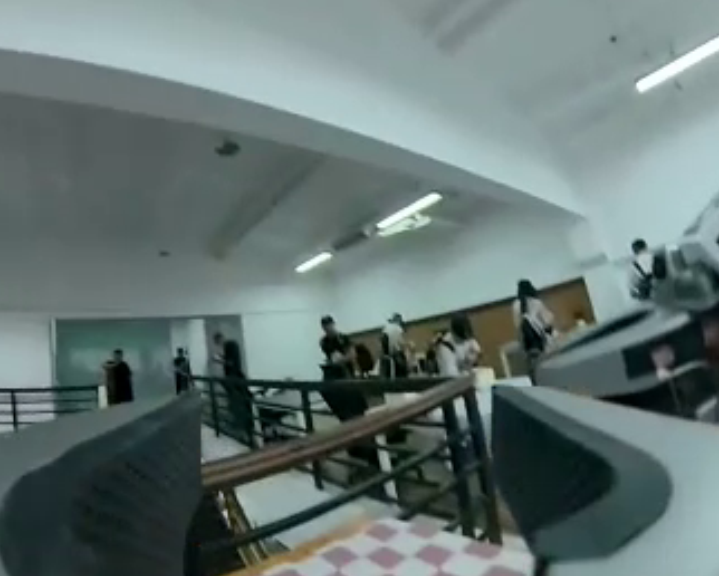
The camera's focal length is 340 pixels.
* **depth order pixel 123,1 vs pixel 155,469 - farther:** Pixel 123,1
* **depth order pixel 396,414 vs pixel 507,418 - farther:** Pixel 396,414
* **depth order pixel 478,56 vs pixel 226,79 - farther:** Pixel 478,56
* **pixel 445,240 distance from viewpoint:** 223.1 inches
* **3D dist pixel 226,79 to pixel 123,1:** 20.5 inches
